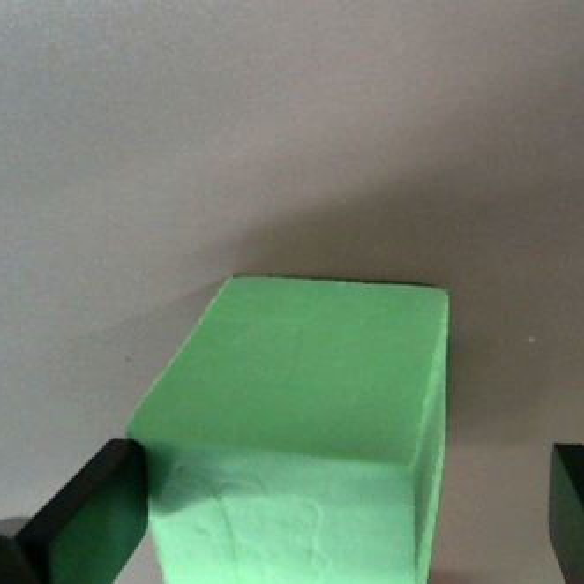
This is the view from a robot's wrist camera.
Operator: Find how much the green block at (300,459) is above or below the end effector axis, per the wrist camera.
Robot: 1.9 cm up
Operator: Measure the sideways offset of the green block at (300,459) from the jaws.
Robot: 0.7 cm to the left
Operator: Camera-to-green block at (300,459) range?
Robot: 13.1 cm
